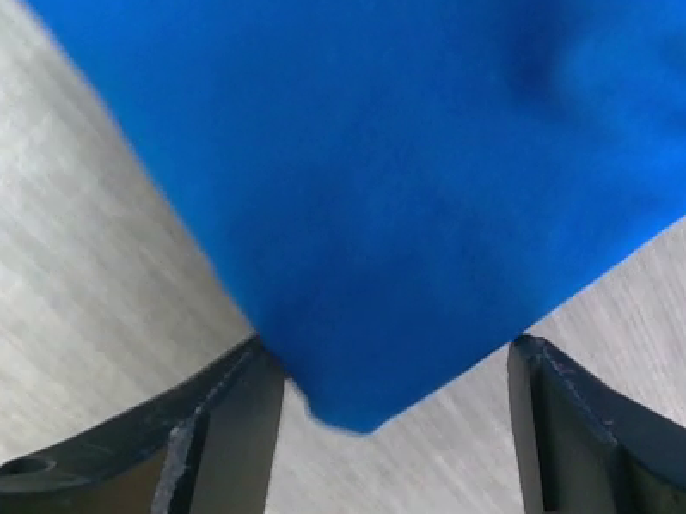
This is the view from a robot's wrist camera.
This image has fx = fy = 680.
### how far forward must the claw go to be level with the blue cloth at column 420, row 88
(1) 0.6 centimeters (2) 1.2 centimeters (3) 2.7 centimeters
3

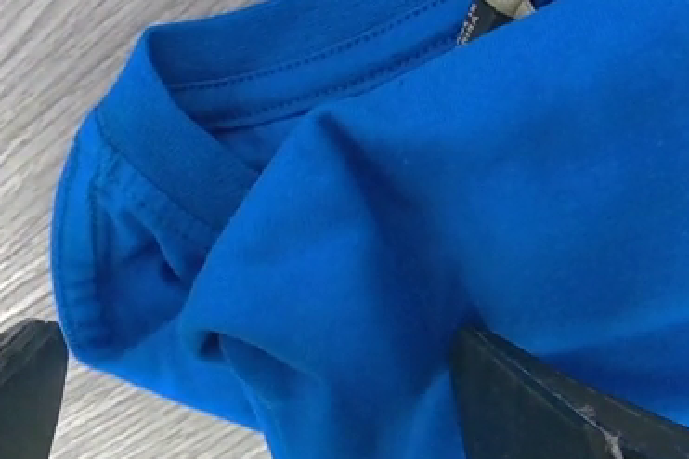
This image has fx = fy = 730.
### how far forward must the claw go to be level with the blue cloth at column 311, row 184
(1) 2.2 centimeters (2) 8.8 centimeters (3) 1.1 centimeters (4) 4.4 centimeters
3

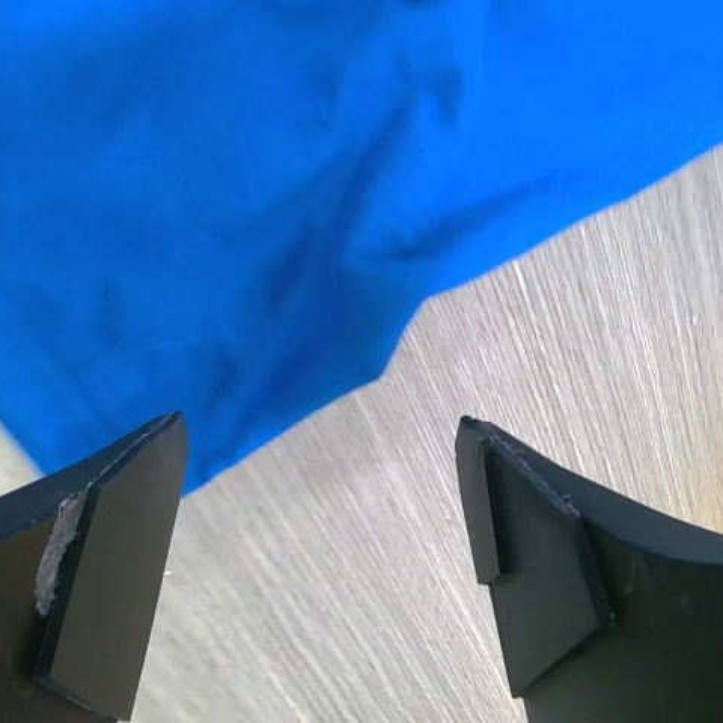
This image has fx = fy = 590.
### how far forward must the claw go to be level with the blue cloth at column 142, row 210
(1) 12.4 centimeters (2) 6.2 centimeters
2

